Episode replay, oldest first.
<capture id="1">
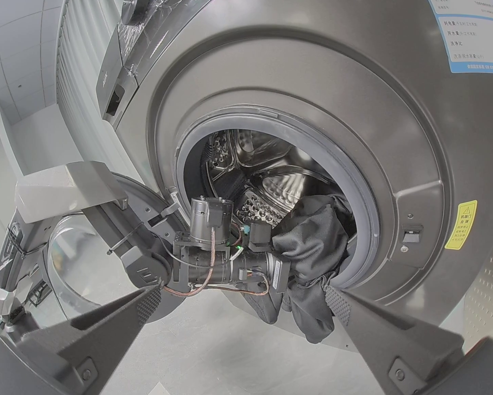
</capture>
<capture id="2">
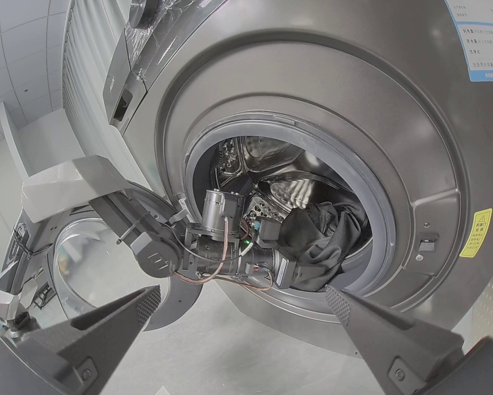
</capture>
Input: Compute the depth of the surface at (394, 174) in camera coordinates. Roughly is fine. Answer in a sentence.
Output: Measured from the camera, the surface at (394, 174) is 118 mm away.
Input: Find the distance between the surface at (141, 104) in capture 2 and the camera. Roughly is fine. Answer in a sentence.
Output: The camera sees the surface at (141, 104) in capture 2 at a depth of 230 mm.
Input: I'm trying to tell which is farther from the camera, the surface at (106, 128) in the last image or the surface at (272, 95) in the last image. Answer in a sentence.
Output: In terms of distance to the camera, between the surface at (106, 128) in the last image and the surface at (272, 95) in the last image the larger belongs to the surface at (106, 128) in the last image.
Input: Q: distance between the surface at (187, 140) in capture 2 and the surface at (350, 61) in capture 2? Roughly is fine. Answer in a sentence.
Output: The 3D distance between the surface at (187, 140) in capture 2 and the surface at (350, 61) in capture 2 comes to 214 mm.
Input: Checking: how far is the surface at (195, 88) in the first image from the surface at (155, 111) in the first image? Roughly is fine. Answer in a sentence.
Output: The distance from the surface at (195, 88) in the first image to the surface at (155, 111) in the first image is 93 mm.
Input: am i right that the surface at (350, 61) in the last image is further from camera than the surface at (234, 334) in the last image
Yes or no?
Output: No.
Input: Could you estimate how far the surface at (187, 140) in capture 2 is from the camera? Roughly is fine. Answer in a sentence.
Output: The z-distance from the camera to the surface at (187, 140) in capture 2 is 240 mm.
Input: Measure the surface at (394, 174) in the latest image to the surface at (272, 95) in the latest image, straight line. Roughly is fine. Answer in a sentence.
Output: A string stretched from the surface at (394, 174) in the latest image to the surface at (272, 95) in the latest image would measure 121 mm.
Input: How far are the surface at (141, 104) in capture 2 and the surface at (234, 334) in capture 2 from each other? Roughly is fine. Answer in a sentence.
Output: Measured point to point, the surface at (141, 104) in capture 2 and the surface at (234, 334) in capture 2 are 742 mm apart.
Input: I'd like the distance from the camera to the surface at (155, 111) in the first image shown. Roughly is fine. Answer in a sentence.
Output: The z-distance from the camera to the surface at (155, 111) in the first image shown is 228 mm.
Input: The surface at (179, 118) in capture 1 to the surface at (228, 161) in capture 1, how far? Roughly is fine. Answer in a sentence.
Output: Measured in 3D, the distance from the surface at (179, 118) in capture 1 to the surface at (228, 161) in capture 1 is 369 mm.
